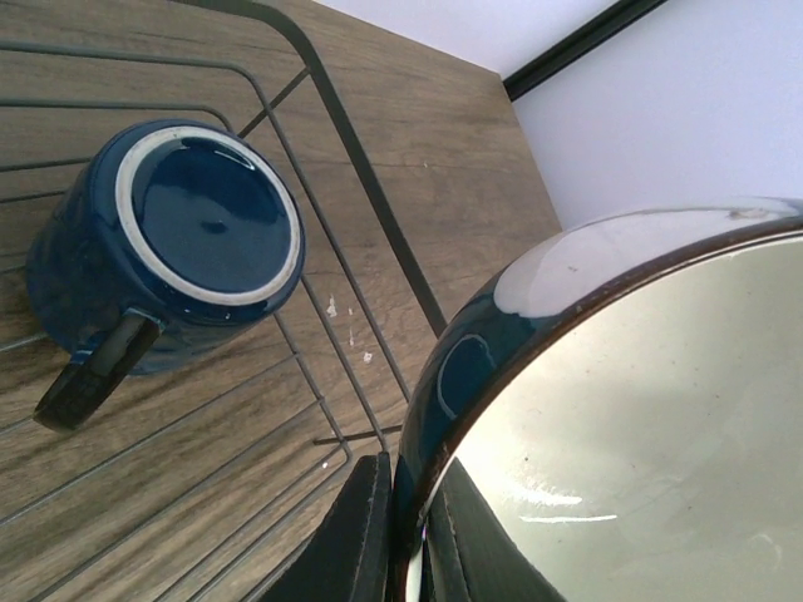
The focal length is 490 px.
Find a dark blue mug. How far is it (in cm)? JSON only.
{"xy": [171, 247], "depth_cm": 16.6}
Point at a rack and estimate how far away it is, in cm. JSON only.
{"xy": [335, 452], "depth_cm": 31.2}
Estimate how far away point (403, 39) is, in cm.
56.4
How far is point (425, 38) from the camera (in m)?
0.590
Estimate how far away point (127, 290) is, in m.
0.158
